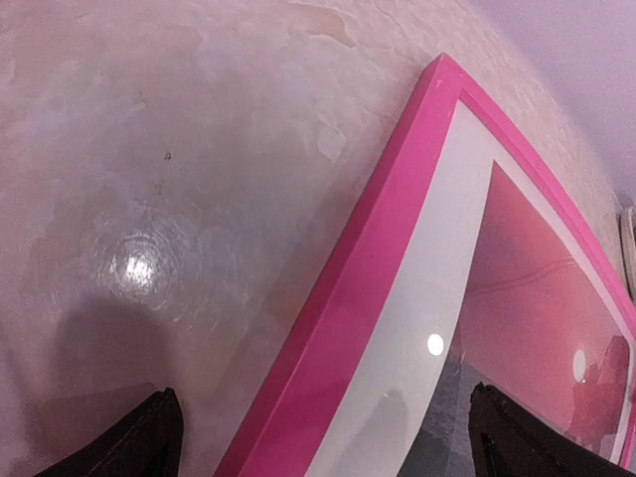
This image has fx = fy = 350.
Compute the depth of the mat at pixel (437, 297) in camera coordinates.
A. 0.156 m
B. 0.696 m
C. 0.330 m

A

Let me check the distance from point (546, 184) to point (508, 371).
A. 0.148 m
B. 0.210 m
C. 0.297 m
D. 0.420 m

A

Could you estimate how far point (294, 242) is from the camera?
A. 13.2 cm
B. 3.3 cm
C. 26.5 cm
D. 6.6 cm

A

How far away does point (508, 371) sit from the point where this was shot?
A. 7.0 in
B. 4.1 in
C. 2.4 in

A

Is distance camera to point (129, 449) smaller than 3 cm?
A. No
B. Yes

A

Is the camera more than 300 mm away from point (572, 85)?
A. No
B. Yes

B

